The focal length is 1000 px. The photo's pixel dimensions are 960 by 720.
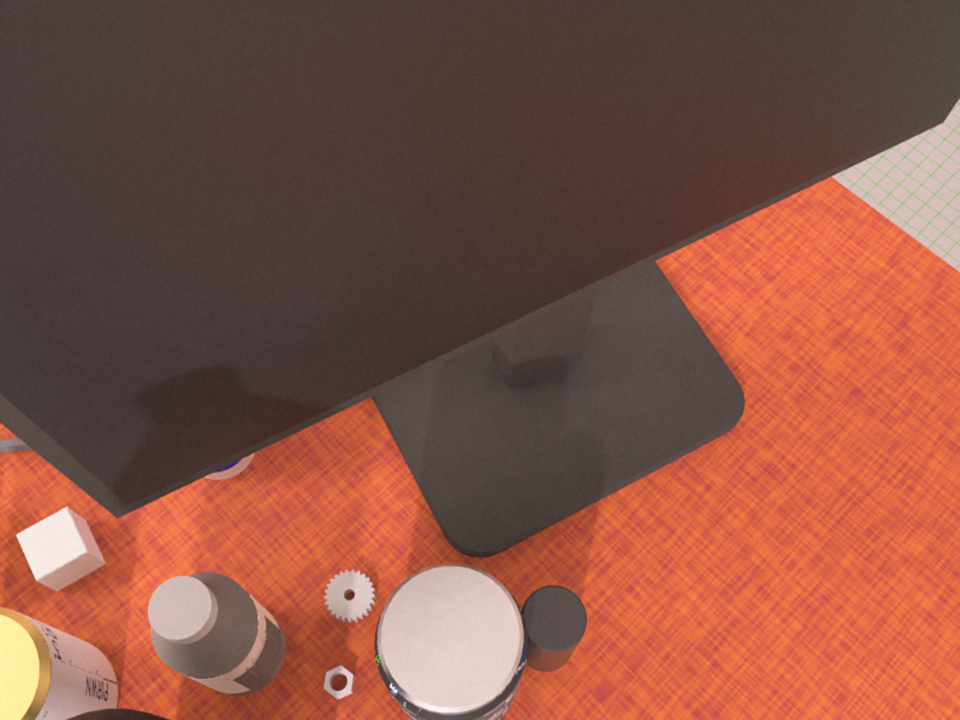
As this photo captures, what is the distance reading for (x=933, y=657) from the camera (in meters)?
0.601

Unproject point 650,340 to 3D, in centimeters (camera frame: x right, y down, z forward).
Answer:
(11.5, -1.3, 67.6)

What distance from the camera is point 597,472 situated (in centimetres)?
63.8

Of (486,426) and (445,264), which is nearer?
(445,264)

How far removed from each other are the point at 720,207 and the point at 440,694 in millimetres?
294

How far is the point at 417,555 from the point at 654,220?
25.7cm

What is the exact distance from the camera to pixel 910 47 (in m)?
0.495

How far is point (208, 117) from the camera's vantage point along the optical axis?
298 millimetres

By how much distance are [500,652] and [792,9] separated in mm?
311

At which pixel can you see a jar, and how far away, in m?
(451, 644), 0.472 m

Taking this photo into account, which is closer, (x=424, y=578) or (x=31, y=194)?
(x=31, y=194)

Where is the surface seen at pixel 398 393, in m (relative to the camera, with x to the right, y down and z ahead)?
(-0.054, 0.022, 0.660)

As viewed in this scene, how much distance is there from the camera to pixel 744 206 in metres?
0.564

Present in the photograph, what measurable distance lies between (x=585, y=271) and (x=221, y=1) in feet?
0.977

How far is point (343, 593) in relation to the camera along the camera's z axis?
60.8 cm

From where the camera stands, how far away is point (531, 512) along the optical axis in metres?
0.627

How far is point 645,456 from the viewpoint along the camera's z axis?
64.2 centimetres

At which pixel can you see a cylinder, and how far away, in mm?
(553,626), 528 mm

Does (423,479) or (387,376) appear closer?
(387,376)
